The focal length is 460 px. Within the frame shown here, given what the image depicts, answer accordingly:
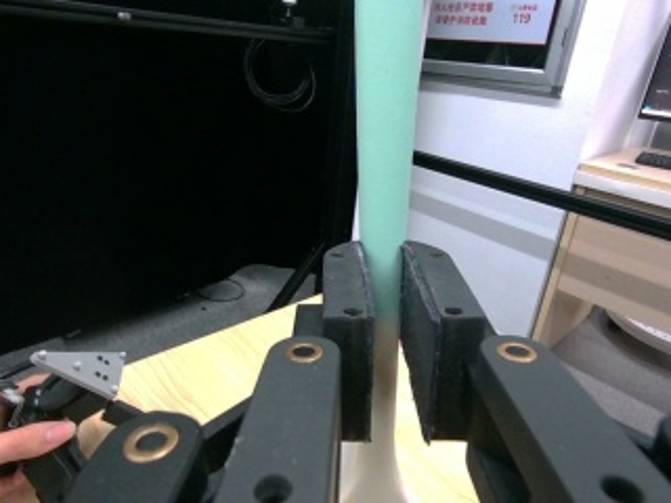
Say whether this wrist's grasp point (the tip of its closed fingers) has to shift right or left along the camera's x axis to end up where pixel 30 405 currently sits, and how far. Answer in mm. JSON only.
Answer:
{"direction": "left", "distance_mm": 248}

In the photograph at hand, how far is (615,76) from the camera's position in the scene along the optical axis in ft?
4.217

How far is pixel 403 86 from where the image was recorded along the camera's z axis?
0.082 meters

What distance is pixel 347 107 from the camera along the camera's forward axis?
60.49 inches

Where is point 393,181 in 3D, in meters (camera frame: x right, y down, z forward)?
(0.012, -0.014, 0.090)

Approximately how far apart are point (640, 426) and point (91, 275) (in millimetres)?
1762

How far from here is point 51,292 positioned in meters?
1.346

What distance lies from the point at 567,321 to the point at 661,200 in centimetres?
72.6

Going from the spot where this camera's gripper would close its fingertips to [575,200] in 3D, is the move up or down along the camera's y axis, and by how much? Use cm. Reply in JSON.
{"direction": "up", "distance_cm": 13.2}

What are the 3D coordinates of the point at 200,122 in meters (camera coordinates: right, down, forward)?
(-0.433, -0.414, 1.466)

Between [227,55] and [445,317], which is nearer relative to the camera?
[445,317]

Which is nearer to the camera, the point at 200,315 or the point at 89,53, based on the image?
the point at 89,53

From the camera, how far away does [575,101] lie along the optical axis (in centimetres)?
129.7

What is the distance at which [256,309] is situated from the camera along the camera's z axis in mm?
1762

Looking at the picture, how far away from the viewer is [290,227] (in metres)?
1.918

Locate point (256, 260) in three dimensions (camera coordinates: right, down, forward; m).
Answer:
(-0.319, 0.039, 1.864)

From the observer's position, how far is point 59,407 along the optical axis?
355 mm

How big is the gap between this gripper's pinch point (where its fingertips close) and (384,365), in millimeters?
21

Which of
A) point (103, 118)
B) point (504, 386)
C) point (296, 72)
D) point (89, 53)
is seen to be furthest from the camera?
point (296, 72)

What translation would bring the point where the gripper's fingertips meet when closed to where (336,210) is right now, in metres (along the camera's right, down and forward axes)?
(-0.005, -0.159, 1.569)

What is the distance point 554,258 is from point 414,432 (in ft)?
3.798

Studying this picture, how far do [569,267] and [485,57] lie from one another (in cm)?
73.5

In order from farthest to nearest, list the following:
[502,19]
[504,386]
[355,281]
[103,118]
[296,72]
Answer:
1. [296,72]
2. [502,19]
3. [103,118]
4. [355,281]
5. [504,386]

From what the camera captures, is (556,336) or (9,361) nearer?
(9,361)

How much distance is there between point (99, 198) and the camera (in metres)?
1.336

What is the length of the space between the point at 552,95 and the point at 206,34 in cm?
103.4

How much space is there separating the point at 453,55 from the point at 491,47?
0.143 meters
